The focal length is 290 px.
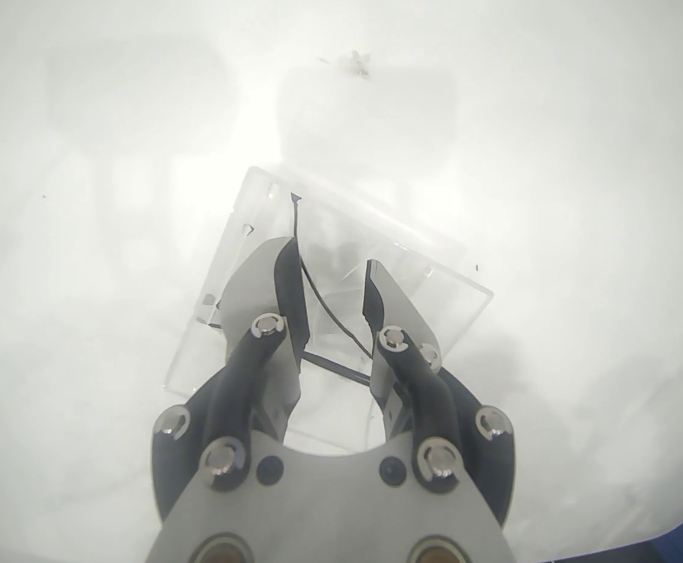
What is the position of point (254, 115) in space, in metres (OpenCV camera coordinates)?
(-0.036, -0.068, 0.115)

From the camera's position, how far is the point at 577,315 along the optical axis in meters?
0.168

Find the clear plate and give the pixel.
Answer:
[443, 280]

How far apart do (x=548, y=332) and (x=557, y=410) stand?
2.78 inches

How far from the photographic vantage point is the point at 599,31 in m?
0.108

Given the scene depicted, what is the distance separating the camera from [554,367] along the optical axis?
0.182 meters

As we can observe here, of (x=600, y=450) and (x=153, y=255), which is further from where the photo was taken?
(x=600, y=450)

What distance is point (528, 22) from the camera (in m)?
0.106

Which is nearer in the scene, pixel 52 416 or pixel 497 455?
pixel 497 455

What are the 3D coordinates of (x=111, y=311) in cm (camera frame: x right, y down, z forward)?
(-12.1, 1.6, 14.6)

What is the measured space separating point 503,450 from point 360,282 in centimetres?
9.4

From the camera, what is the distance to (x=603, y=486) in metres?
0.250

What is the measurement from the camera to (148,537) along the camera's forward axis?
232 millimetres

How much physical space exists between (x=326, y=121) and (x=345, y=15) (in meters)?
0.038

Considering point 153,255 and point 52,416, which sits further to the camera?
point 52,416

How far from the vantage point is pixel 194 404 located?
75 mm

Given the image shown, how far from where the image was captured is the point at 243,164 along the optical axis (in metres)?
0.122

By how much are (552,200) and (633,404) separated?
187 mm
